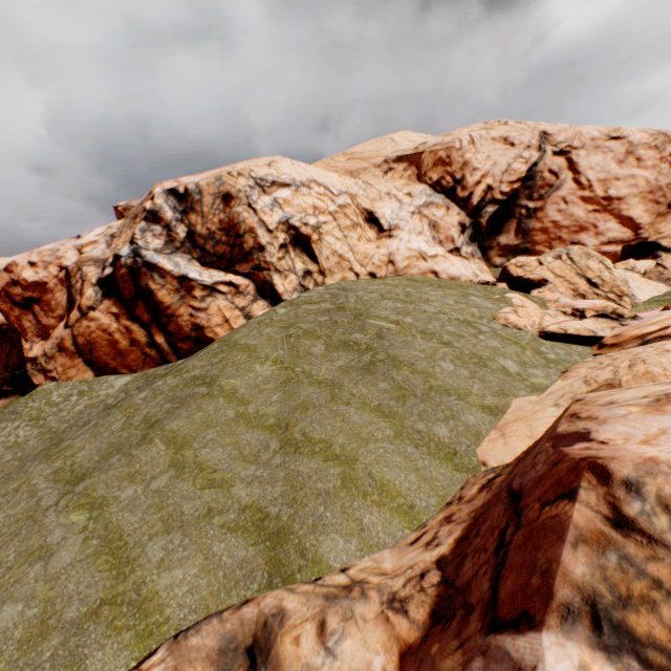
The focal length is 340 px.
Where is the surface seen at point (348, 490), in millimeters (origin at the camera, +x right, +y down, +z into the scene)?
(394, 4653, 10094)

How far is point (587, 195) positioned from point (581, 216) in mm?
2190

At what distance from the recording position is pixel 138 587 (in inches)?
336

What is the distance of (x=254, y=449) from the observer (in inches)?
499

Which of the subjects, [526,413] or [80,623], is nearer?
[80,623]

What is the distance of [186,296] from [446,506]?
21.9 m

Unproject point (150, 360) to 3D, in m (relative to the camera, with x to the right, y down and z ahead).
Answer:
(-14.22, 1.89, 25.78)

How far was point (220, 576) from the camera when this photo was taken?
339 inches

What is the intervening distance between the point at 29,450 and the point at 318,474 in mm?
19231

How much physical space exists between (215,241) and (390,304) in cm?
1477

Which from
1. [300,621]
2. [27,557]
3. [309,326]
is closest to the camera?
[300,621]

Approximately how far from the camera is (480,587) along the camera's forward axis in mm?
4523

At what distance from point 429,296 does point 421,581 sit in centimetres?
1956

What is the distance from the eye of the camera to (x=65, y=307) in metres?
27.4

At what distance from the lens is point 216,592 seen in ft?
27.1

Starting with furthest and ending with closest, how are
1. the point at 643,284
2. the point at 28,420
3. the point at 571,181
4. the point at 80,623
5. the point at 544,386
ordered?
the point at 571,181, the point at 643,284, the point at 28,420, the point at 544,386, the point at 80,623

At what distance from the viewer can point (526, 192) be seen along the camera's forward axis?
36469 mm

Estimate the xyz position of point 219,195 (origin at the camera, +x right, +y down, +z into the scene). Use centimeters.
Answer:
(-903, -1091, 2616)

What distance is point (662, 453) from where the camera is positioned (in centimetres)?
367

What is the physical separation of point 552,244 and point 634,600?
134 ft

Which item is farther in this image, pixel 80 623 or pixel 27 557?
pixel 27 557

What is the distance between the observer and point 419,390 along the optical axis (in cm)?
1435
